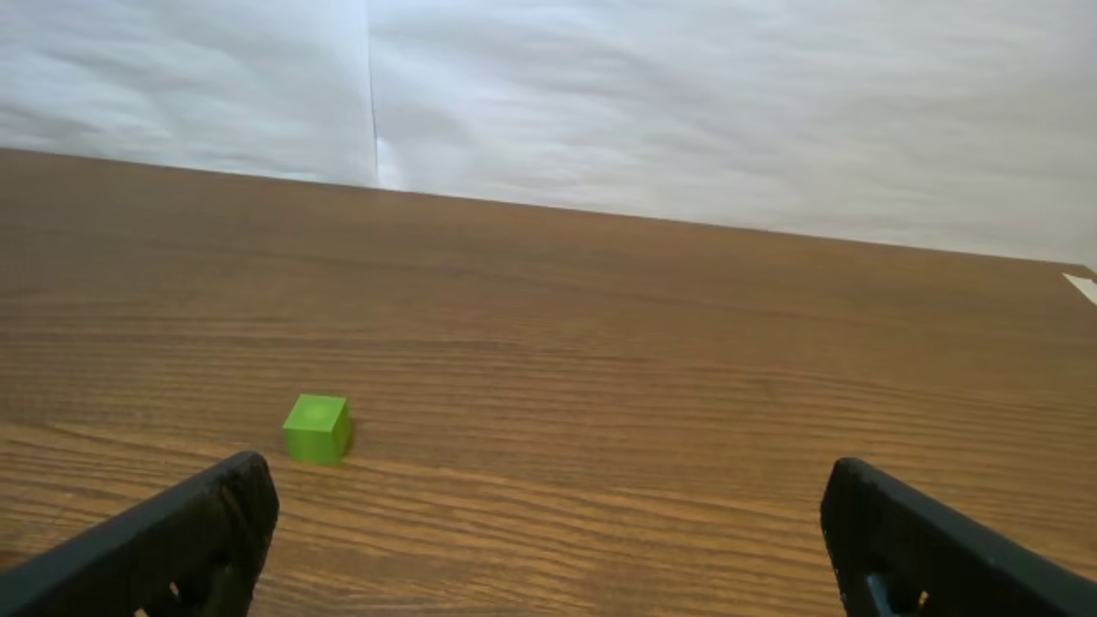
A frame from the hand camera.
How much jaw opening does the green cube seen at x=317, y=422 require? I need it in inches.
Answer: 1.4 inches.
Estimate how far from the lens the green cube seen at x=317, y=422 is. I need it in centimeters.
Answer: 30.3 centimeters.
